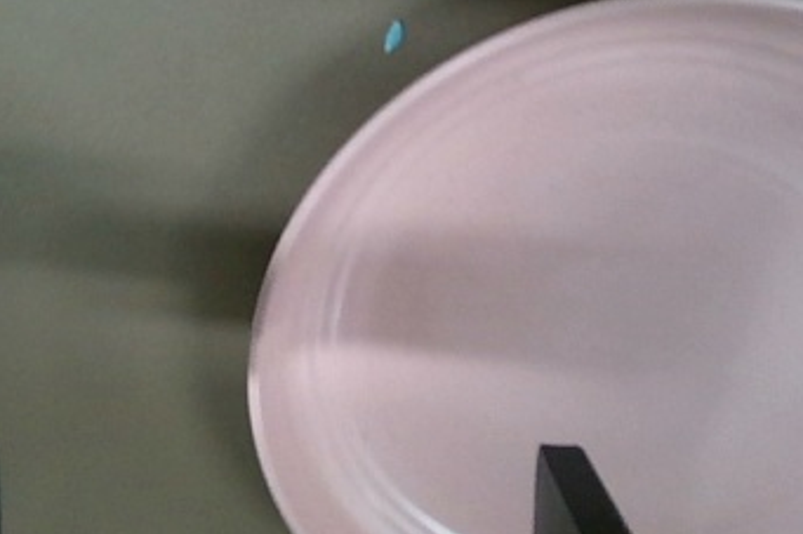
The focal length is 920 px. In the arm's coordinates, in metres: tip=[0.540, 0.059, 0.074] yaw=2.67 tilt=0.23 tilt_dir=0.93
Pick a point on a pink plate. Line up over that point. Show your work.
Pink plate: pixel (728, 243)
Where the gripper would land: (294, 313)
Offset right in the image: about 0.111 m
Offset up in the image: about 0.014 m
Image right, in the arm's axes = (cos(yaw), sin(yaw)) = (cos(2.67), sin(2.67)) = (-0.891, 0.454)
Image up, in the arm's axes = (-sin(yaw), cos(yaw)) = (-0.454, -0.891)
Move = offset right * image right + offset up * image up = 0.111 * (-0.891, 0.454) + 0.014 * (-0.454, -0.891) = (-0.105, 0.038) m
Target = tip + move = (0.540, 0.059) + (-0.105, 0.038) = (0.435, 0.097) m
Length of the move = sqrt((-0.105)^2 + 0.038^2) = 0.112 m
Lined up before moving (within 0.02 m)? 0.112 >= 0.02, so no
